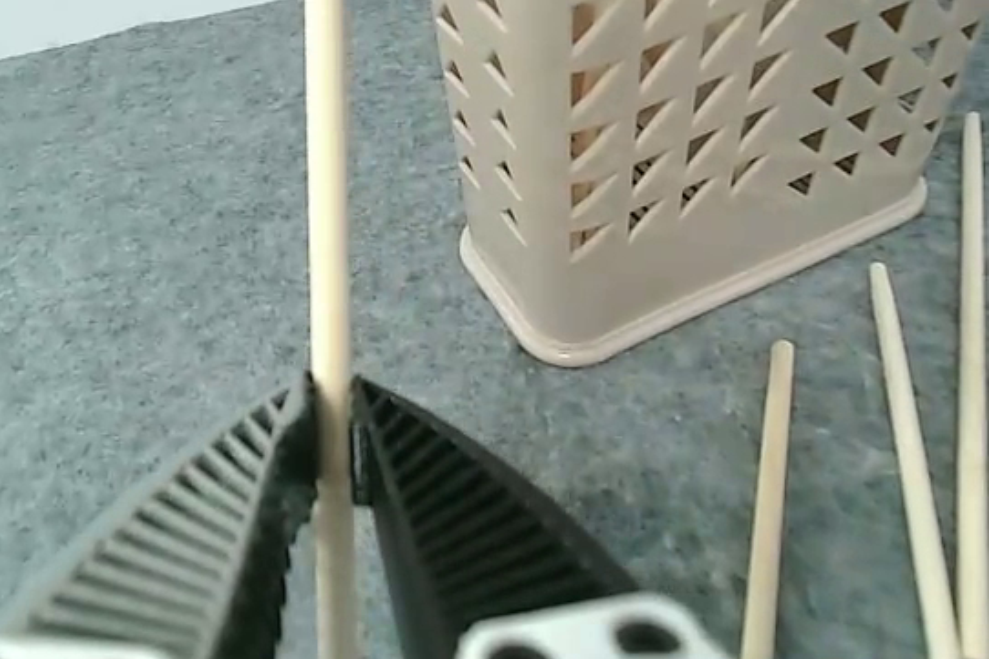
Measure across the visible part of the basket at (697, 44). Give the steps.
Physical span ≈ 14.6 cm
Edge pixels: (446, 86), (960, 86)
Apparent span = 960 - 446 = 514 px
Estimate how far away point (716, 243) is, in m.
0.231
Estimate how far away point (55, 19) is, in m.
0.444
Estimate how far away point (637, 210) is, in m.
0.220
